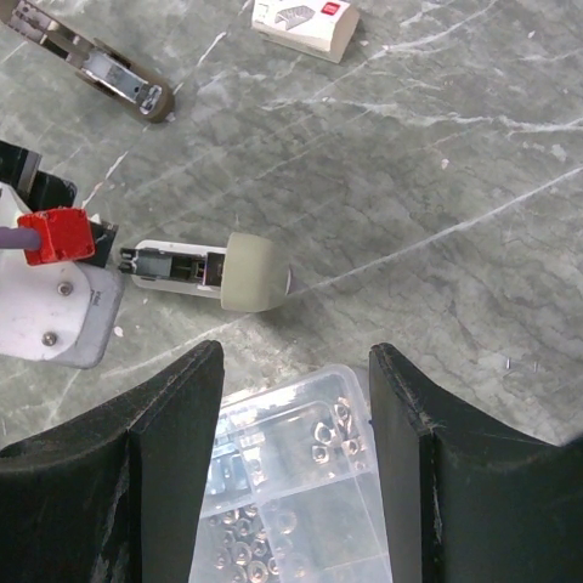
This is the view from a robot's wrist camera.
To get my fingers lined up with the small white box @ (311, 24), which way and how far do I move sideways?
Right: 0.1 inches.
